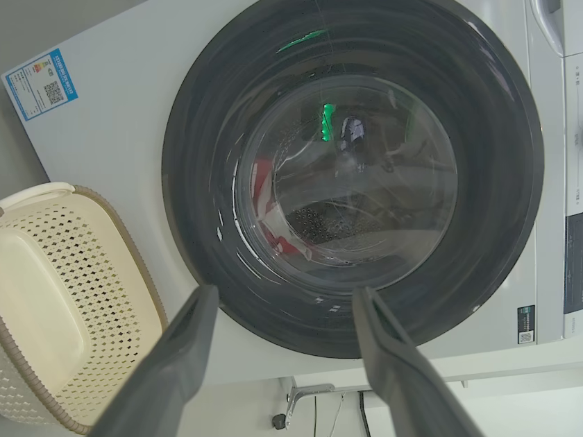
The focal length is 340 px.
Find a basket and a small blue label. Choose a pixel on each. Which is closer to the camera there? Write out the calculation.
Basket: pixel (35, 293), depth ≈ 51.0 cm
Small blue label: pixel (41, 85), depth ≈ 45.5 cm
Depths: 45.5 < 51.0
Answer: small blue label
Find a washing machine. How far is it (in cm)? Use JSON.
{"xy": [332, 144], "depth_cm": 50.3}
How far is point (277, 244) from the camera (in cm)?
56.5
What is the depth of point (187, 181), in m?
0.45
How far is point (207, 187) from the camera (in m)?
0.46
